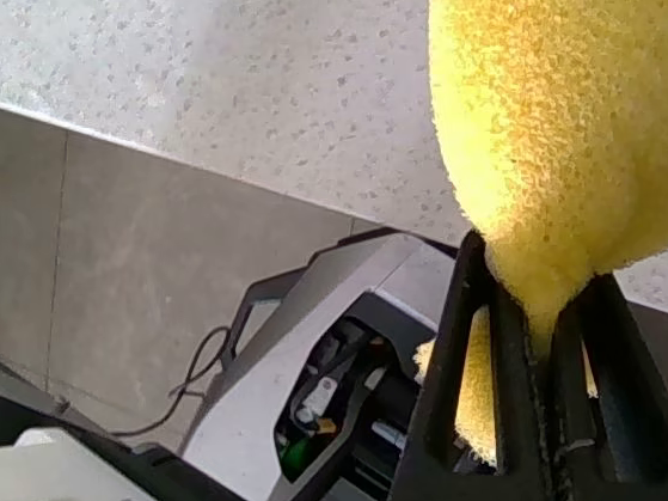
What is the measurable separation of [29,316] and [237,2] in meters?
1.53

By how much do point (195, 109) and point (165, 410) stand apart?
132.7cm

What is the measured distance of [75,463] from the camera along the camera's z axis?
465 millimetres

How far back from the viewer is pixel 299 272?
119.1 cm

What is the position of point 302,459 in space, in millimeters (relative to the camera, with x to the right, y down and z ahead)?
(-45, 318, 1187)

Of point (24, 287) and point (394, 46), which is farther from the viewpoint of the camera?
point (24, 287)

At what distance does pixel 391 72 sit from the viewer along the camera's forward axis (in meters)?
0.32

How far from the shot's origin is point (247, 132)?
1.173 ft

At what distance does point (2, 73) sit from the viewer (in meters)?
0.42

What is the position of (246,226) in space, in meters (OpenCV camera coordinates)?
(-0.157, -0.046, 1.476)

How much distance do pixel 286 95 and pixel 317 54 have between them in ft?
0.07

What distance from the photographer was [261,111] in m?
0.35

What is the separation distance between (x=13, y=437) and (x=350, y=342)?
673mm

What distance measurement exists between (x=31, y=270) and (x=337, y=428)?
0.86 m

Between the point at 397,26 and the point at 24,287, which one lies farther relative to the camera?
the point at 24,287

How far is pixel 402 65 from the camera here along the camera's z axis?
0.32m

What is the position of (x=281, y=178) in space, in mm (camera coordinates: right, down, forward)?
(-22, -33, 354)

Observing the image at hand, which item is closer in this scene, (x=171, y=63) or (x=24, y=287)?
(x=171, y=63)

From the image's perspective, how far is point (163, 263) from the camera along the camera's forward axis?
1.57 meters

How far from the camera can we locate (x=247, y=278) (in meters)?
1.48

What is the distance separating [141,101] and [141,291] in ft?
4.13
